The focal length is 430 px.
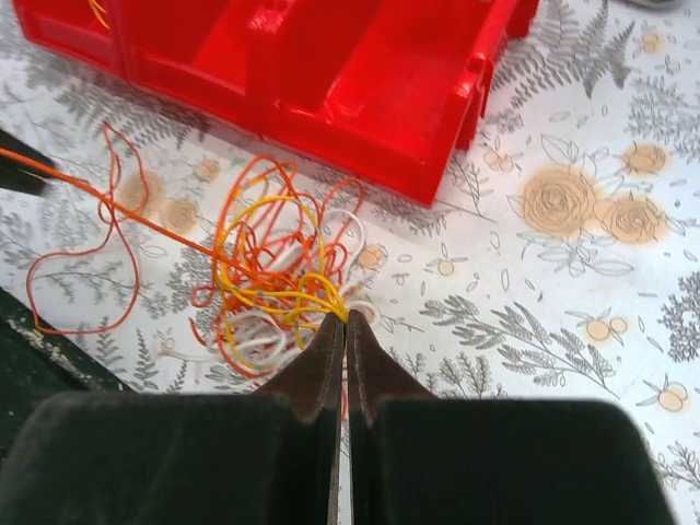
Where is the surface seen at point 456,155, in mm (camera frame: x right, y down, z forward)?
(68, -72, 276)

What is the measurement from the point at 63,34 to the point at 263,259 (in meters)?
0.244

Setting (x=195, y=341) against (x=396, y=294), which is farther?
(x=195, y=341)

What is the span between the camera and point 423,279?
26.1 cm

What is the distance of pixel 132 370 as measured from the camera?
287 millimetres

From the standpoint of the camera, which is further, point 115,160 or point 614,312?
point 115,160

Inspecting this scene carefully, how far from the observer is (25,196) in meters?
0.344

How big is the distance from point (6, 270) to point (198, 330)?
7.01 inches

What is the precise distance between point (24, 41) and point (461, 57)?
0.392m

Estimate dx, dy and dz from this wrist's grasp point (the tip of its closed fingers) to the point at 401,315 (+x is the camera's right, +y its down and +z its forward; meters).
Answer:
(0.032, 0.010, 0.110)

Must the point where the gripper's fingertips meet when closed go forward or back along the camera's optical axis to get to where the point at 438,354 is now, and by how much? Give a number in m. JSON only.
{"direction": "forward", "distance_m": 0.100}

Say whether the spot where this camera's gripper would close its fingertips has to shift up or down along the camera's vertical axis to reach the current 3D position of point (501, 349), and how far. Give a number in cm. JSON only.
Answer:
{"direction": "down", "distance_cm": 2.7}

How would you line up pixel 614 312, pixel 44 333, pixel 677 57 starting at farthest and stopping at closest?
pixel 44 333 → pixel 677 57 → pixel 614 312

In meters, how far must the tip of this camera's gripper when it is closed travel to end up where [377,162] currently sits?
0.125

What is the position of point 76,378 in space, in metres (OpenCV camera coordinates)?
(-0.201, 0.082, 0.311)

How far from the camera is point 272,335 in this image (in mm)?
268

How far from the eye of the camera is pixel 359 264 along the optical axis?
0.893 feet

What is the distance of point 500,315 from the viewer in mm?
247

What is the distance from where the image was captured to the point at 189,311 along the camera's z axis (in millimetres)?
289

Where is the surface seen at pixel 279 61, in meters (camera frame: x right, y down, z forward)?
(-0.040, -0.117, 0.243)

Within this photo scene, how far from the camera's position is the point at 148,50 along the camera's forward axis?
300 millimetres

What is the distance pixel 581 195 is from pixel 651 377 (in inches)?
4.24

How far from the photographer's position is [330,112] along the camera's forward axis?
11.84 inches

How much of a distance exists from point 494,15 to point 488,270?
134 mm

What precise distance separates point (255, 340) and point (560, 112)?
24.0 centimetres

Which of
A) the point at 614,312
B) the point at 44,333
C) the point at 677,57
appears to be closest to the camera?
the point at 614,312

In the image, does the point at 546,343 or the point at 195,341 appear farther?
the point at 195,341
